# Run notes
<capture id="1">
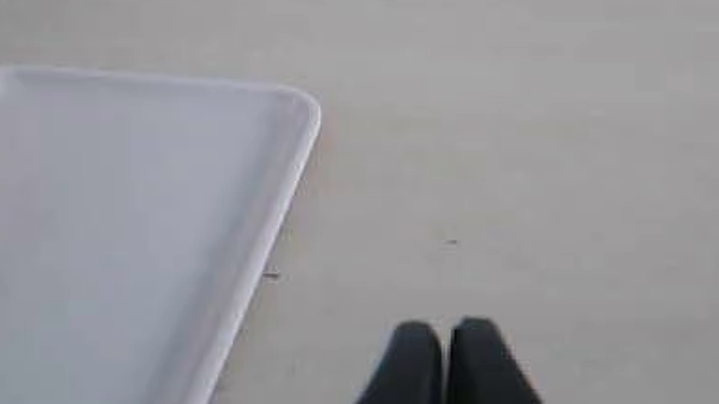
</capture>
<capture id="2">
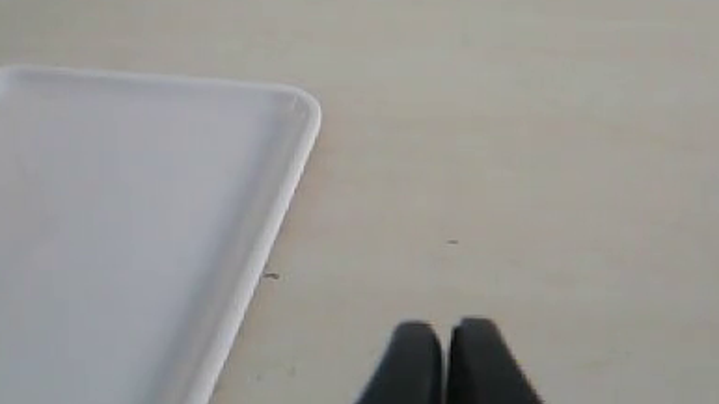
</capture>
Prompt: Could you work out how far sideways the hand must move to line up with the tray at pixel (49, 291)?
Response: Left by 15.9 cm.

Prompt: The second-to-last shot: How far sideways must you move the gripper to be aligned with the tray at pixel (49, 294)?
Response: Left by 15.8 cm.

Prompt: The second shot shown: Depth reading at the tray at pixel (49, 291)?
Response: 37.1 cm.

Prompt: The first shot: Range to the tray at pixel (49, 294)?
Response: 37.0 cm.

